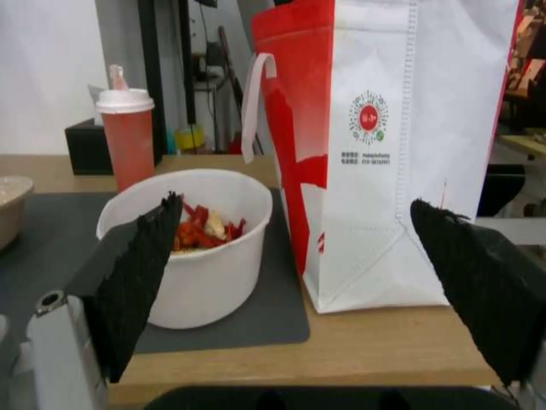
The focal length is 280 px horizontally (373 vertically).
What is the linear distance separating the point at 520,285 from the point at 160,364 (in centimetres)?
33.7

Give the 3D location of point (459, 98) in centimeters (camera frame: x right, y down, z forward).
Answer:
(21.1, -9.0, 31.1)

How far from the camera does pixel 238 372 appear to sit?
31.2cm

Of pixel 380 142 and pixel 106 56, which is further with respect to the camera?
pixel 106 56

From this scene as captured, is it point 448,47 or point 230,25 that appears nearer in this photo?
point 448,47

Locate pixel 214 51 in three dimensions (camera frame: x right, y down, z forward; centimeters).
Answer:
(-53.4, -101.9, 246.0)

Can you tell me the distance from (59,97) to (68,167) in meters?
0.185

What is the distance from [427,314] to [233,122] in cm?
277.2

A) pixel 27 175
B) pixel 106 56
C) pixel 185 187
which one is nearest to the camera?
pixel 185 187

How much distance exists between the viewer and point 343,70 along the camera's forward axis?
0.307 m

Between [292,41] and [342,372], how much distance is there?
0.968 ft

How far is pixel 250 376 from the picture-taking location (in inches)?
12.17

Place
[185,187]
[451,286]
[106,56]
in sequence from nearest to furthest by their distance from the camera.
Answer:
[451,286] < [185,187] < [106,56]

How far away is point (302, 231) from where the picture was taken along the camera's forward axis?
37.3 cm

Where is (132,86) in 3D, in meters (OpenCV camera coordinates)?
(-0.498, -0.311, 0.970)

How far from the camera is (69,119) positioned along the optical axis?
852mm

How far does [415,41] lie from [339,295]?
0.245m

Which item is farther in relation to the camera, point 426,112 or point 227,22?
point 227,22

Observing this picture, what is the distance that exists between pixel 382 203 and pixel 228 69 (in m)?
2.564

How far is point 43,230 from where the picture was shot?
1.697ft

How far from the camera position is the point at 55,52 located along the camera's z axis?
0.800 meters

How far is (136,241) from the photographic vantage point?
87 mm

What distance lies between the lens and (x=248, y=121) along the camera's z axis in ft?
1.237
